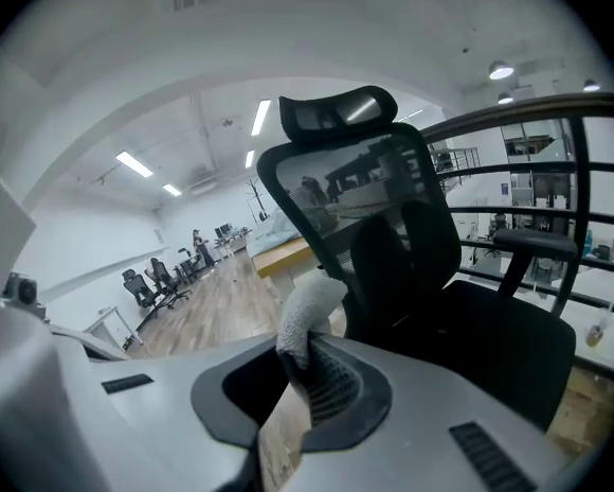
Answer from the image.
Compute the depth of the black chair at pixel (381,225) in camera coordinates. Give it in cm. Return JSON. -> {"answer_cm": 36.3}
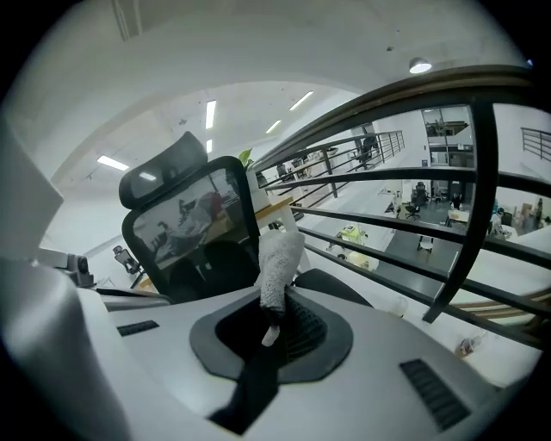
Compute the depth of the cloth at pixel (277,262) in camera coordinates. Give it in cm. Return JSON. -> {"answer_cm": 10.4}
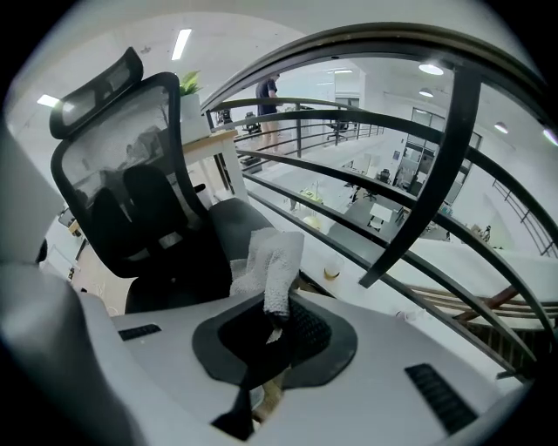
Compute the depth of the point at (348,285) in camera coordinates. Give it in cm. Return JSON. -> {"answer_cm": 58.3}
